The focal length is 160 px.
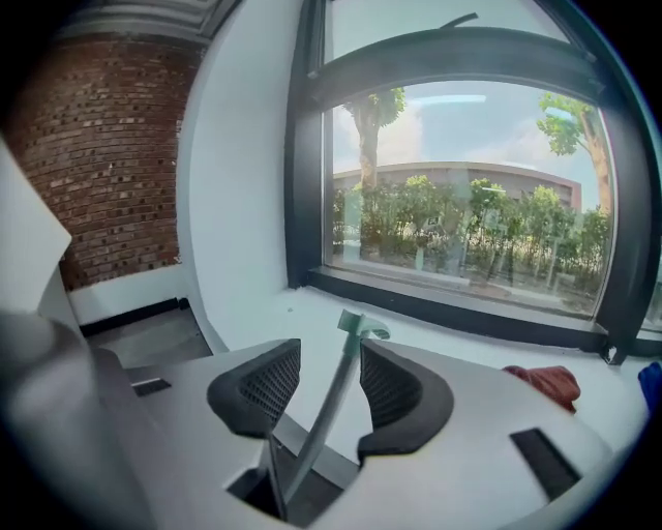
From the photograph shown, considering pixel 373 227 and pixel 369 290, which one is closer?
pixel 369 290

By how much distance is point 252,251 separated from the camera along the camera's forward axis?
37.9cm

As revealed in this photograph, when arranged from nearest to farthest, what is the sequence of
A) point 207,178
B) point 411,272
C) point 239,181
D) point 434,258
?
point 207,178
point 239,181
point 434,258
point 411,272

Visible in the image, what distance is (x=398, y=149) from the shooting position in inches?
13.34

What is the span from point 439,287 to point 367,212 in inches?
11.00

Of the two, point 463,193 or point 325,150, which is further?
point 325,150

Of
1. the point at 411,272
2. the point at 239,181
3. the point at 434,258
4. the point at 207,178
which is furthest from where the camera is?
the point at 411,272

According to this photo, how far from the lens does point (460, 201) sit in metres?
0.28

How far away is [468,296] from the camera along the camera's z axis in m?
0.28

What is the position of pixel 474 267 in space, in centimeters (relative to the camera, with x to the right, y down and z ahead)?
(34.6, 1.6, 29.8)

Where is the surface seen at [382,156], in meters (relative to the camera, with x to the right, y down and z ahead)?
(0.141, -0.285, 0.371)

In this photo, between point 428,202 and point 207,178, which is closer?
point 207,178

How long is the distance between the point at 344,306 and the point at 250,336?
0.22 metres

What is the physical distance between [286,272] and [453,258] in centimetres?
47.1

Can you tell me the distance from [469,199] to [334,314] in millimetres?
408

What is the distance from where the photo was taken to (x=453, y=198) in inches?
11.55

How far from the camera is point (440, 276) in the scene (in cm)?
35.2

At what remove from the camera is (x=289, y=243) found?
45.3 cm

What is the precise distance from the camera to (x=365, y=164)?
404mm

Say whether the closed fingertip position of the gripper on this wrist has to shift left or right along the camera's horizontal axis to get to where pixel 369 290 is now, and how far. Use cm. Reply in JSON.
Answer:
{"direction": "right", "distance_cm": 10.1}

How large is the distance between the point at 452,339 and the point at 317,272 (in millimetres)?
375

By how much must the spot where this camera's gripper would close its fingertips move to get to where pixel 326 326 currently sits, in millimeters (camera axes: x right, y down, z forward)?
(-2, 82, 199)

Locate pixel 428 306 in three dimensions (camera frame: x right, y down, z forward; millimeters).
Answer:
(201, 95, 283)

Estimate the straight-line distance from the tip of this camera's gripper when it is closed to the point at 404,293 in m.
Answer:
0.27

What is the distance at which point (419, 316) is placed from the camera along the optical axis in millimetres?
297

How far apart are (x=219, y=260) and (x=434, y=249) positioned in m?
0.52

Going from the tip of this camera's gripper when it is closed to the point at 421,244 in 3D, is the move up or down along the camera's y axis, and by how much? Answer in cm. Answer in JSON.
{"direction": "up", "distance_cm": 9.4}
